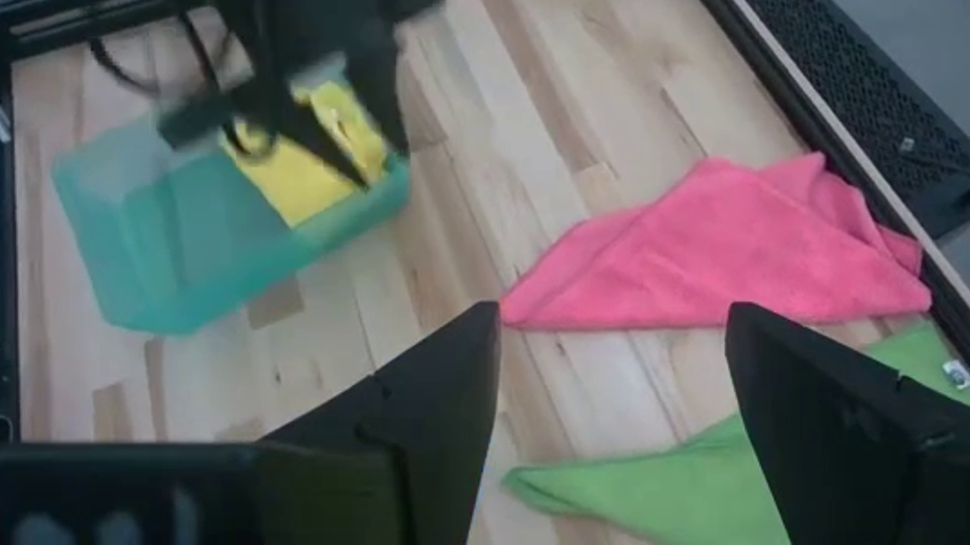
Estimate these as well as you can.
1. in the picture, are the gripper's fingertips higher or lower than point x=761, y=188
lower
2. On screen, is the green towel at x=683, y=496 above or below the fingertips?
below
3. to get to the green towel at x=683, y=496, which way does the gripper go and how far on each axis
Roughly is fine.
right by 8 cm, down by 28 cm, forward by 23 cm
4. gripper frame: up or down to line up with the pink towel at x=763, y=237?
down
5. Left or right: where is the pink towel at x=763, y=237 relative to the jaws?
right
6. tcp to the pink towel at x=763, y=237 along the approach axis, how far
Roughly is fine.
~39 cm
